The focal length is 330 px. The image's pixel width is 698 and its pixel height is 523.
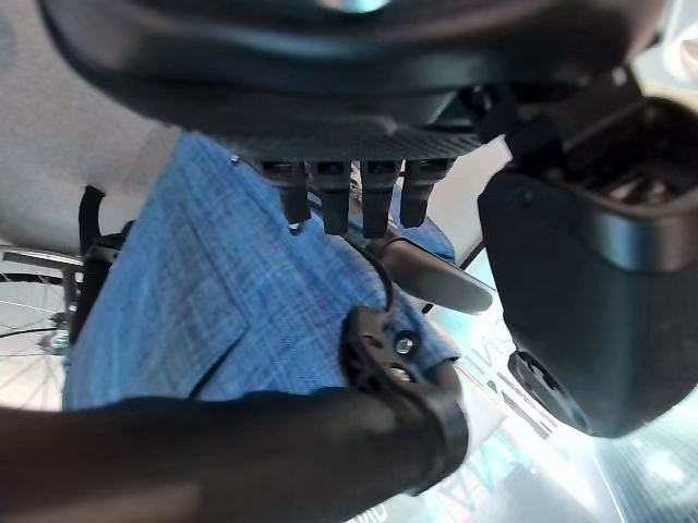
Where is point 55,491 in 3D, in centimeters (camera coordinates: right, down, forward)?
(-6.0, 4.4, 6.3)

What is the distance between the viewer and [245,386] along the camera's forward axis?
0.714ft

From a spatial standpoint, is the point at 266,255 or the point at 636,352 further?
the point at 266,255

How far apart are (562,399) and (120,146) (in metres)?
0.83

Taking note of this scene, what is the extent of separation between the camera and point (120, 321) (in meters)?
0.34

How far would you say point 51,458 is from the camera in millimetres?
65

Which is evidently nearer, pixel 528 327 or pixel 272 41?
pixel 272 41

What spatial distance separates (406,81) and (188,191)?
34.4 centimetres

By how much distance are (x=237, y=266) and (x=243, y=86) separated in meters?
0.23

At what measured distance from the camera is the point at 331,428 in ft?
0.30

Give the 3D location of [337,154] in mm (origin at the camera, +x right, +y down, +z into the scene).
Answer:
(-6, -28, 79)

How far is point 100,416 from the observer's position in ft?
0.23

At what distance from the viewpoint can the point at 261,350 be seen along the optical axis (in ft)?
0.73

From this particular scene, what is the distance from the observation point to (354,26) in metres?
0.04

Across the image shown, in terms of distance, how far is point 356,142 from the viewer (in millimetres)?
71

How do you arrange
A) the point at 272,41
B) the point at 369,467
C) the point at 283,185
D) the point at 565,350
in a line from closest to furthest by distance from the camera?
1. the point at 272,41
2. the point at 565,350
3. the point at 369,467
4. the point at 283,185

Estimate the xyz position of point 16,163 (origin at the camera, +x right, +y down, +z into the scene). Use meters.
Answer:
(-0.611, -0.187, 0.576)

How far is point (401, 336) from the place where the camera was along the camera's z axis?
0.20 m

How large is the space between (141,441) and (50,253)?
88.6 cm

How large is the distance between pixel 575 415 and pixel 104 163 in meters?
0.84

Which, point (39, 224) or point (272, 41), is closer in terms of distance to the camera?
point (272, 41)

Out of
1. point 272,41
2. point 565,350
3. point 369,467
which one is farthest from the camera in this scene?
point 369,467

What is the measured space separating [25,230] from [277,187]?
822 mm
